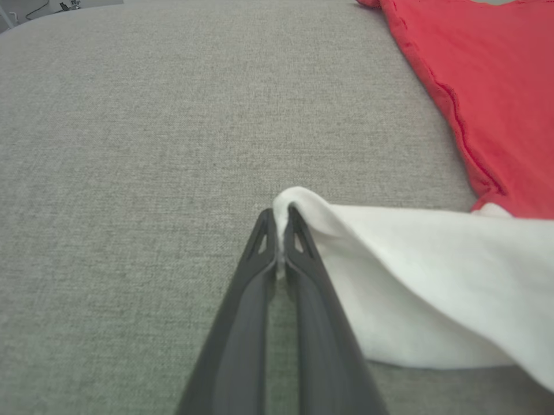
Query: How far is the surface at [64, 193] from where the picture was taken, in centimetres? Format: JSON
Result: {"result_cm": 13.0}
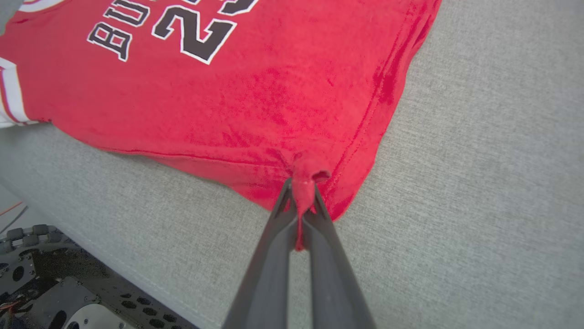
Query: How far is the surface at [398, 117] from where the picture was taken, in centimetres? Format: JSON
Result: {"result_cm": 15.4}
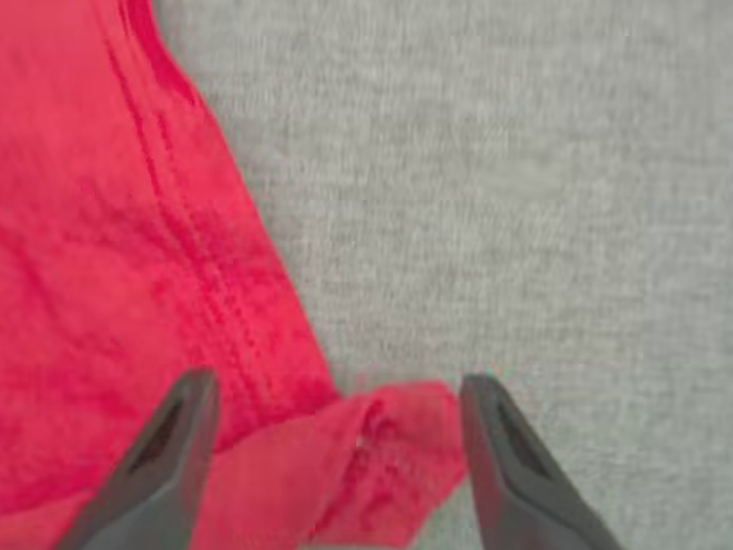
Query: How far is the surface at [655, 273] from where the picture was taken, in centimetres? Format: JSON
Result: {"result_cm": 13.2}
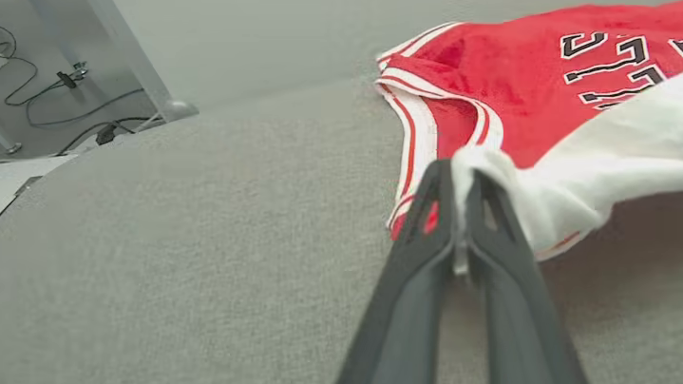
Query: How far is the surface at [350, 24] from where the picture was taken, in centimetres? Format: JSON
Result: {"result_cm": 60.0}
